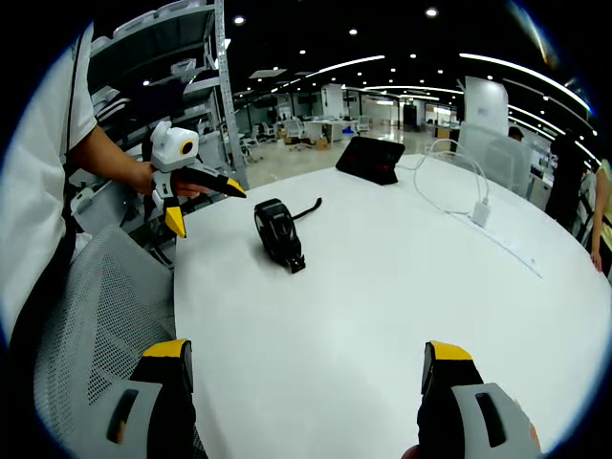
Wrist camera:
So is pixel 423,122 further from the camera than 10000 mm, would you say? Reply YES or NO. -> NO
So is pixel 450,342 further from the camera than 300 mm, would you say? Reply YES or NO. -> NO
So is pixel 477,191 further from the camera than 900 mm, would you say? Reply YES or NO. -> NO
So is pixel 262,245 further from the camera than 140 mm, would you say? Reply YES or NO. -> YES
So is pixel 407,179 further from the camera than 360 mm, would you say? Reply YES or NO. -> YES
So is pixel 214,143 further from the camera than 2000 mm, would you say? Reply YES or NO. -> NO
